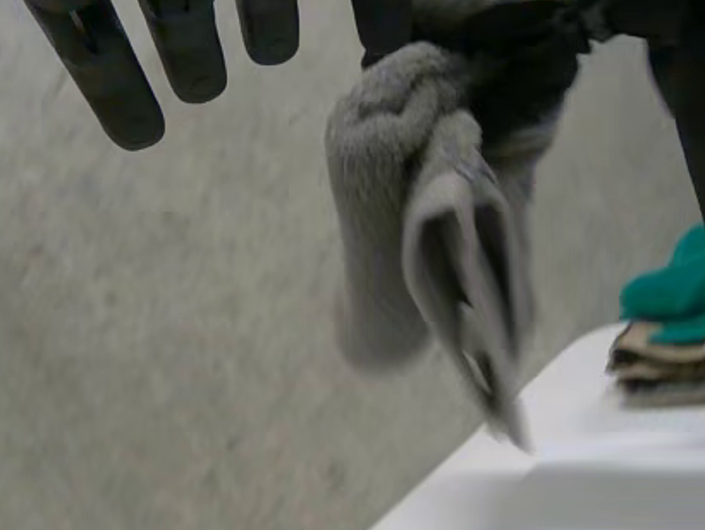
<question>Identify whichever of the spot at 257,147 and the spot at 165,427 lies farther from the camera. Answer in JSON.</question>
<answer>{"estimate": "spot at 257,147"}</answer>
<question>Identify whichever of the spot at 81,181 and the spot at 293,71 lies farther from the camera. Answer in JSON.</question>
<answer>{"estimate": "spot at 293,71"}</answer>
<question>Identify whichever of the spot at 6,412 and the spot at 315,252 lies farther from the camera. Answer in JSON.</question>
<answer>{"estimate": "spot at 315,252"}</answer>
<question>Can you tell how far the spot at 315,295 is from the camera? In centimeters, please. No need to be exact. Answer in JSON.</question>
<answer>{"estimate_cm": 78}</answer>
